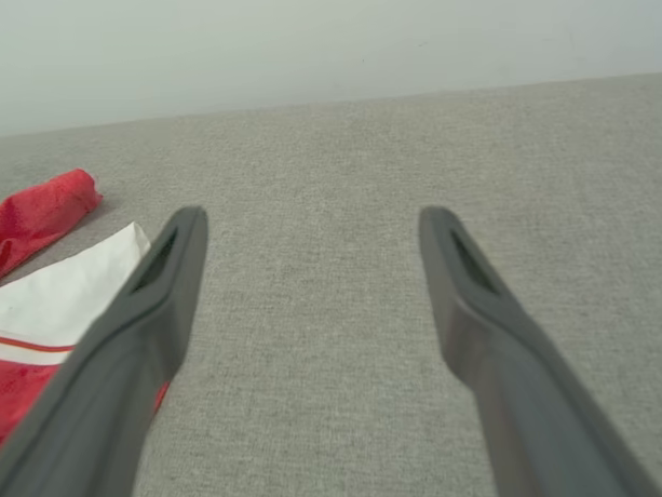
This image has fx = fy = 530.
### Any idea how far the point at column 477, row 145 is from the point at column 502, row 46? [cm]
~28.6 cm

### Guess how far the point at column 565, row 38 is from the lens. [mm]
~580 mm

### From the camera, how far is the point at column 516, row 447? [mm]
~70 mm

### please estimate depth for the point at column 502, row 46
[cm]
~59.5 cm

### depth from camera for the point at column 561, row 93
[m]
~0.429 m

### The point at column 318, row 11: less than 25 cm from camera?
No

